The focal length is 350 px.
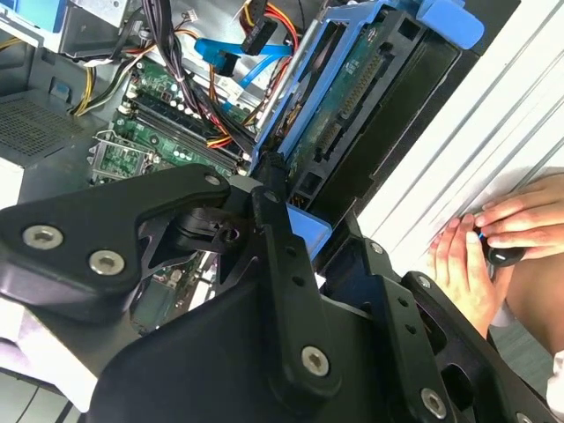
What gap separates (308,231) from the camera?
0.404ft

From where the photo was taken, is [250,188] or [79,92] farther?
[79,92]

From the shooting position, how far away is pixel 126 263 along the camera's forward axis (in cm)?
6.8

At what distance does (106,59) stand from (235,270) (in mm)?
289

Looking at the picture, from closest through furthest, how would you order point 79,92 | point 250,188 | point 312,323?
1. point 312,323
2. point 250,188
3. point 79,92

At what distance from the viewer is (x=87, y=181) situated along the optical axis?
0.45 metres

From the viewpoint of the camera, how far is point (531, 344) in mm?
1697

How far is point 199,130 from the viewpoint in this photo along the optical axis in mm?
407

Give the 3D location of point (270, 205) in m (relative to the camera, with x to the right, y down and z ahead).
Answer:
(-0.003, -0.001, 0.112)

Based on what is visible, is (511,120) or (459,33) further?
(511,120)

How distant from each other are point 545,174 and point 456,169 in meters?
0.11

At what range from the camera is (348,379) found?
7.0cm

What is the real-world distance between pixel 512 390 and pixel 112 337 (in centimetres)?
9.2

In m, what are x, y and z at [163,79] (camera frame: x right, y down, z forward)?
(-0.130, -0.144, 0.386)

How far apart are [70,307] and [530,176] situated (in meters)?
0.52

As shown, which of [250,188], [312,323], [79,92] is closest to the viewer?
[312,323]

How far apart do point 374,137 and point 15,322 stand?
104 millimetres

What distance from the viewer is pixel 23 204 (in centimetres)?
6.8

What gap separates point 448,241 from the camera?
0.46 meters

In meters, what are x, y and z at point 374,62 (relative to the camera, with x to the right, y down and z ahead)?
(0.029, -0.045, 0.105)

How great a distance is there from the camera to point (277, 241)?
3.56 inches

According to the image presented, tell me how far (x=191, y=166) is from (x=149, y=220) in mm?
29

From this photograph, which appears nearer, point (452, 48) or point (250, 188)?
point (452, 48)
